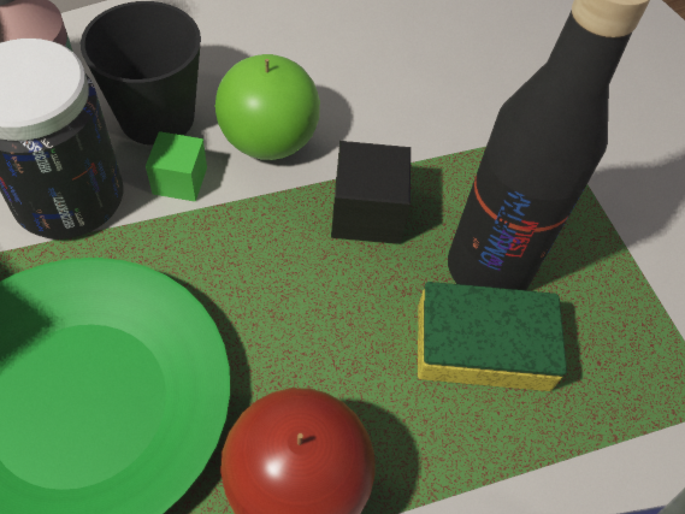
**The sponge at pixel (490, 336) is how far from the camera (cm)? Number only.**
45.0

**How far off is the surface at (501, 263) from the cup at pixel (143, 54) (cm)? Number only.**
30.8

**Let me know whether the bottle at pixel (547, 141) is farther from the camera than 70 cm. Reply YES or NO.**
NO.

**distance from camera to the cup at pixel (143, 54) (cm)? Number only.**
55.2

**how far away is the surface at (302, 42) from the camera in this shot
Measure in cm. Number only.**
62.2

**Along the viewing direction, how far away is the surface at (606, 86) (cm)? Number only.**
35.5

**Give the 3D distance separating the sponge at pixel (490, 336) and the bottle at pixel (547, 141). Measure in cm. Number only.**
13.2

